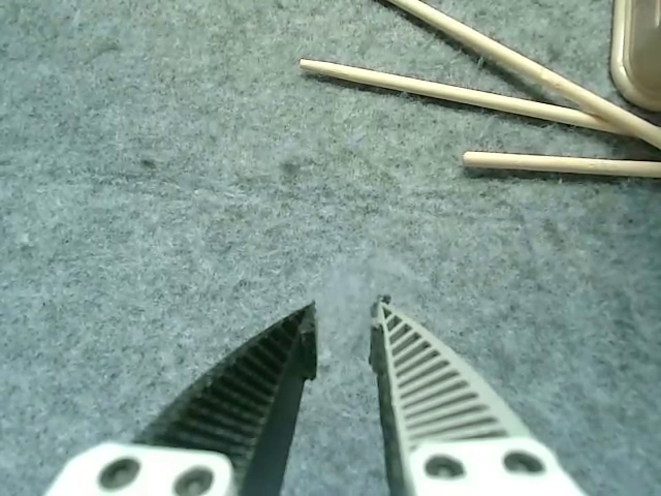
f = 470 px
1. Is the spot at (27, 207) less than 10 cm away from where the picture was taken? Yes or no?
no
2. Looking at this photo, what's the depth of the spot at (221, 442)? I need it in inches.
3.3 in
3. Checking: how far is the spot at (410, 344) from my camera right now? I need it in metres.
0.113 m
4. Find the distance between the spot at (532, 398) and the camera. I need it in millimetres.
158 mm
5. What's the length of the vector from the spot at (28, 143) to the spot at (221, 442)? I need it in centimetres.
18.8 cm
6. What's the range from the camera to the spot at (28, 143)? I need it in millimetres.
209 mm
